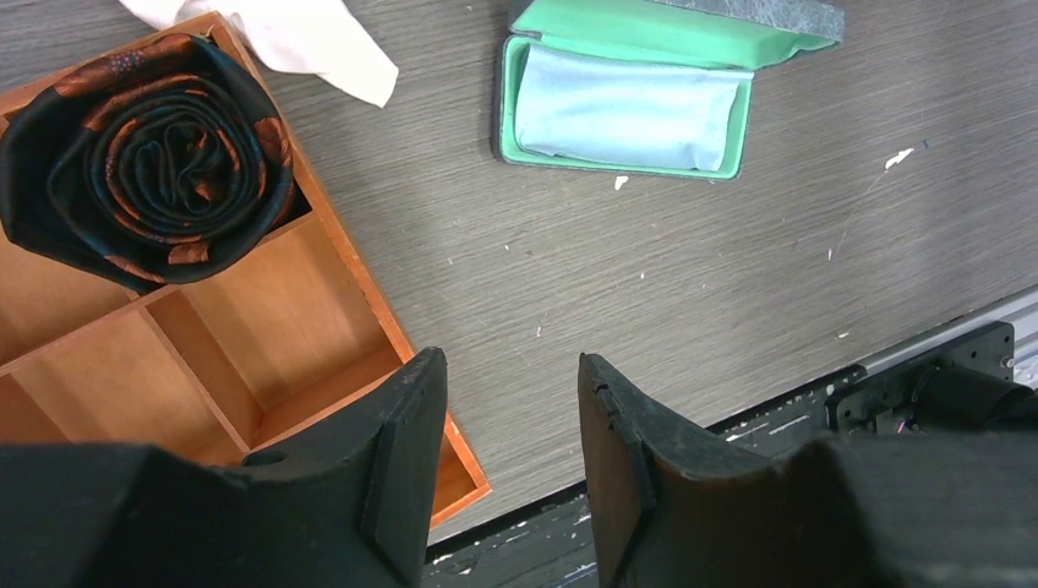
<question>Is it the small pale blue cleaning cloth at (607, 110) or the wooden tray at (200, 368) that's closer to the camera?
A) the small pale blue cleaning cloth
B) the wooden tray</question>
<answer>B) the wooden tray</answer>
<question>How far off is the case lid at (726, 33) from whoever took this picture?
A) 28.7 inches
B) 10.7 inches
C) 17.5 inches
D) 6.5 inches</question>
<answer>B) 10.7 inches</answer>
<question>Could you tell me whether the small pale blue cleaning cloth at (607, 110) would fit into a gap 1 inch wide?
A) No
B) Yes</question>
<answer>A) No</answer>
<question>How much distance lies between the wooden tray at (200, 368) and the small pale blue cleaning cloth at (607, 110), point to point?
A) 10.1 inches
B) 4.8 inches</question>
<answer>A) 10.1 inches</answer>
